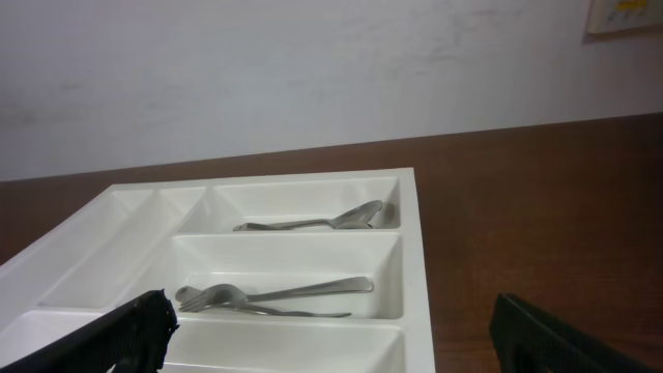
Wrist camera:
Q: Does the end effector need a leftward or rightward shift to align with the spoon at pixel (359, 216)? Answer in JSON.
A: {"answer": "right"}
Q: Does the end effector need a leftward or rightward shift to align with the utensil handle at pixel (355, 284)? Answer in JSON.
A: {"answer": "right"}
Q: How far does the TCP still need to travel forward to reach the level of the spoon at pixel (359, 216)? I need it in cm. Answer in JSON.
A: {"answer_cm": 27.3}
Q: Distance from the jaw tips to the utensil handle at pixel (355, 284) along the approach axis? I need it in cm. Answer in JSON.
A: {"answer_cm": 18.5}
